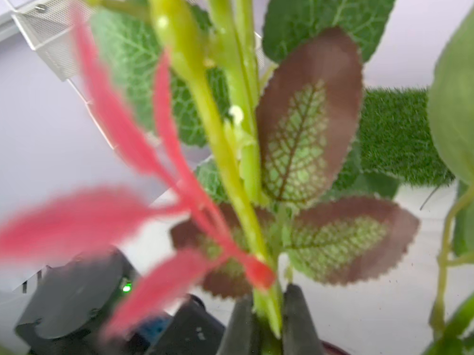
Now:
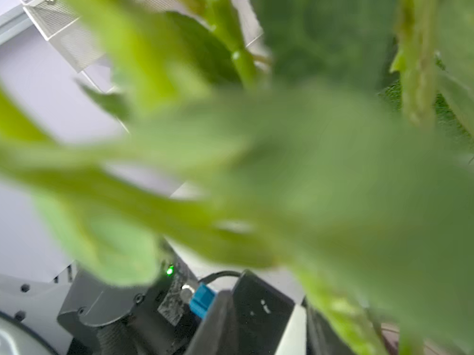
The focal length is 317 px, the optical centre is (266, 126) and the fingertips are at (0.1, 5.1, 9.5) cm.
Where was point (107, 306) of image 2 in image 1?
[64, 318]
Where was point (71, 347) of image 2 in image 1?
out of view
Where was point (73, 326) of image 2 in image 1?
[29, 337]
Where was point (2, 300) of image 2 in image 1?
out of view
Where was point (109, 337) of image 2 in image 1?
[62, 350]
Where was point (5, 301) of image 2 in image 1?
out of view
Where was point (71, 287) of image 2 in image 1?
[32, 298]
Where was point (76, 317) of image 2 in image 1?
[32, 328]
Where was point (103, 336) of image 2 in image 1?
[56, 348]
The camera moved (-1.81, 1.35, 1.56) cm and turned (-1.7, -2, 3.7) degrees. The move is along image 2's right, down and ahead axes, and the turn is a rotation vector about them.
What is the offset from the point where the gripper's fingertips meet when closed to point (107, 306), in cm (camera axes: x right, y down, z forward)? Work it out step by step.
Match in image 1: (64, 318)
Lens distortion: small, but non-square pixels can throw off triangulation
Depth ≈ 17.5 cm
Right of the camera ≈ -8.8 cm
Down from the camera ≈ 9.3 cm
Offset = (right, down, depth) - fingertips = (-8.8, 9.3, 17.5) - (0.1, 5.1, 9.5) = (-8.9, 4.2, 8.0) cm
Would closing now pinch that exact spot? no
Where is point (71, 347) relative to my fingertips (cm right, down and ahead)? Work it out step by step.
Match in image 1: out of view, so can't triangulate
Depth ≈ 22.4 cm
Right of the camera ≈ -13.8 cm
Down from the camera ≈ 14.7 cm
Offset = (right, down, depth) - fingertips = (-13.8, 14.7, 22.4) - (0.1, 5.1, 9.5) = (-13.9, 9.6, 12.9) cm
Would closing now pinch that exact spot? no
